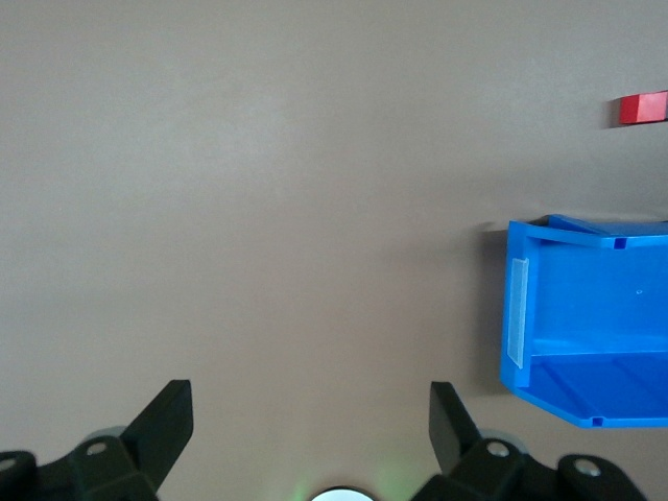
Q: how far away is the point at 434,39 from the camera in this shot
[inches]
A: 20.5 inches
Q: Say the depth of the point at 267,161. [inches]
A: 22.3 inches
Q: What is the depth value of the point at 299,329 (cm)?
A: 62.3 centimetres
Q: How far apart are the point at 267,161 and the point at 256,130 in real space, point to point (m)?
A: 0.043 metres
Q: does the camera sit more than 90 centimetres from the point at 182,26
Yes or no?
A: No
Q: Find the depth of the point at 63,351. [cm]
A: 65.4 centimetres
